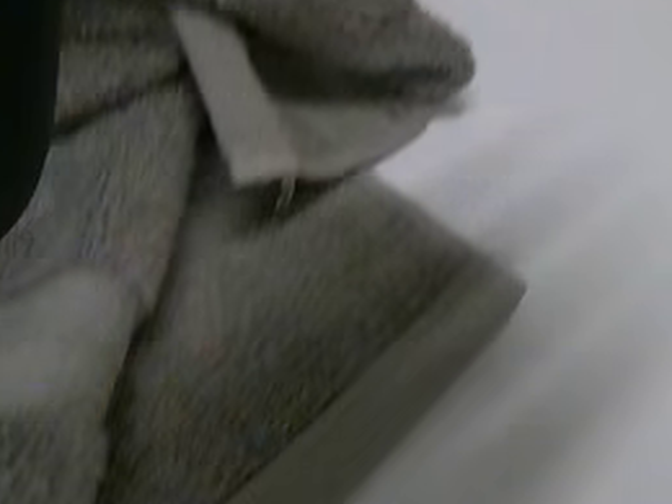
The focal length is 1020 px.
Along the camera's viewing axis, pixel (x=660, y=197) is 37.5 centimetres out.
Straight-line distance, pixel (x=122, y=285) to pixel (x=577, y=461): 13.1 centimetres.
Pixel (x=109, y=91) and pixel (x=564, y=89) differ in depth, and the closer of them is pixel (x=109, y=91).
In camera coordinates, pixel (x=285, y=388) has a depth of 27.1 centimetres.
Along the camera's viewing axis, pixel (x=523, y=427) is 28.7 centimetres out.
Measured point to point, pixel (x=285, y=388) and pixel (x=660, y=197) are 17.8 centimetres apart.
